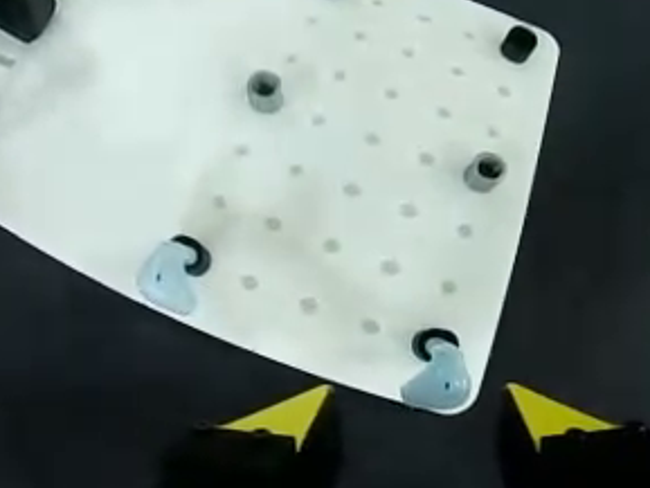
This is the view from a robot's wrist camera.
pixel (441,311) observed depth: 149 millimeters
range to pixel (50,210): 154 millimeters
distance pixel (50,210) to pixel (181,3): 95 millimeters
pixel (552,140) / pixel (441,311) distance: 83 millimeters
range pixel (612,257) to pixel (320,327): 113 millimeters
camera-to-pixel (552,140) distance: 169 millimeters
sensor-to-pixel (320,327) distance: 147 millimeters
